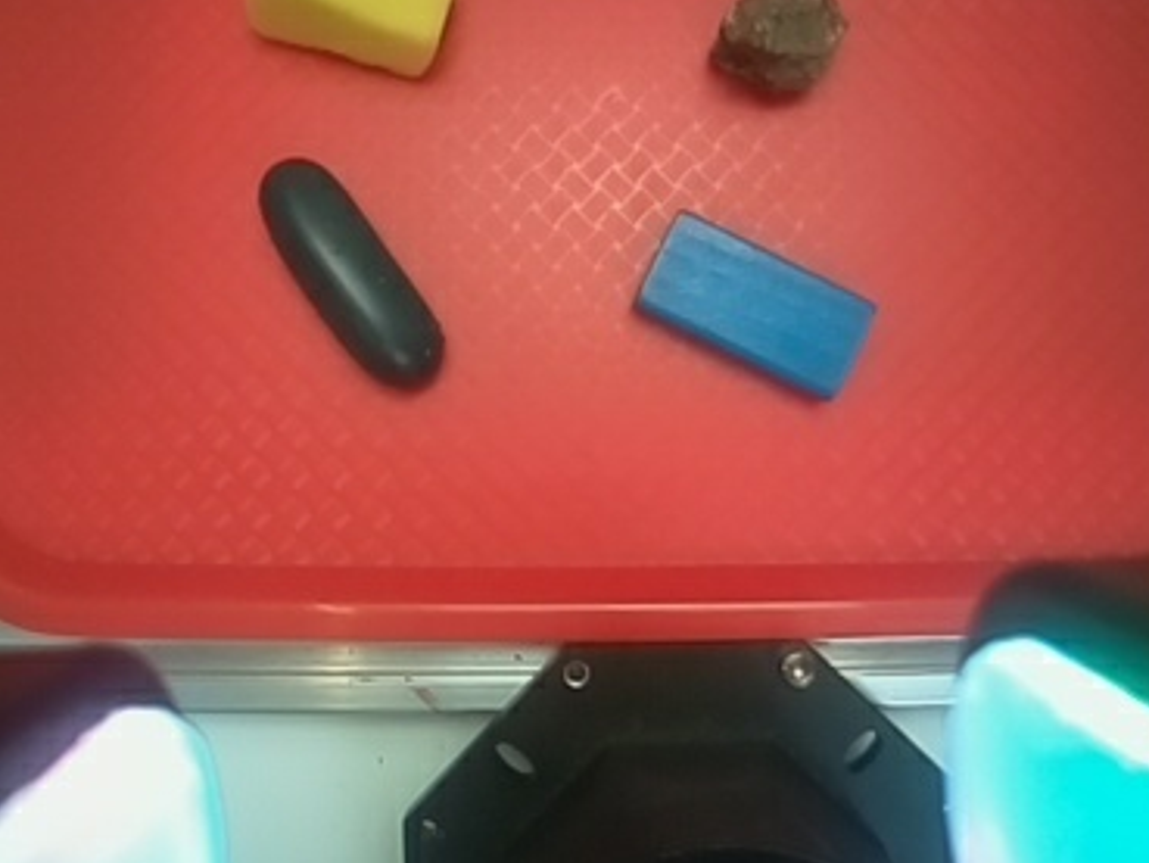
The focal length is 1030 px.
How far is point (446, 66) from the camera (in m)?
0.286
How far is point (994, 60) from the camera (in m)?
0.287
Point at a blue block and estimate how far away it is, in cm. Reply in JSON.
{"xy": [755, 306], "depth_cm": 27.0}
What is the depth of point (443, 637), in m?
0.268
